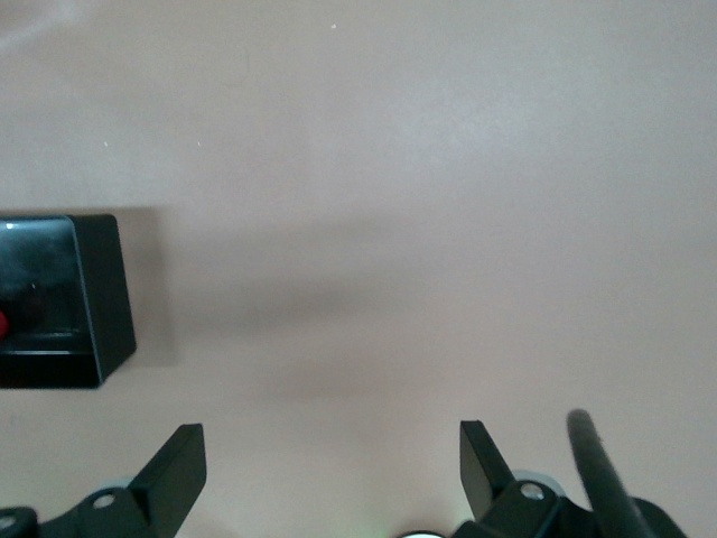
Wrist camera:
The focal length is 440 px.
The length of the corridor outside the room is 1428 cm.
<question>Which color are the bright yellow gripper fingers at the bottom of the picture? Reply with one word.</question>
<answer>Black</answer>
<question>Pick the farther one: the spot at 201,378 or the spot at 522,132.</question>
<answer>The spot at 201,378</answer>
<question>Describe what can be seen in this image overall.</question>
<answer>A plain, pale surface with soft shadows and a faint sheen fills most of the view. A dark open container with something red inside is partly visible at the left edge. Two dark gripper fingers reach in from the bottom, with a dark curved rod-like part beside the right one.</answer>
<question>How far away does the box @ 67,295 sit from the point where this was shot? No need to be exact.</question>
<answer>About 66 cm</answer>
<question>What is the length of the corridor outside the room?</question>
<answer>The corridor is 1428 cm long.</answer>
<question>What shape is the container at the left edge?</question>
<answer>It is box-shaped, with straight sides and an open top.</answer>
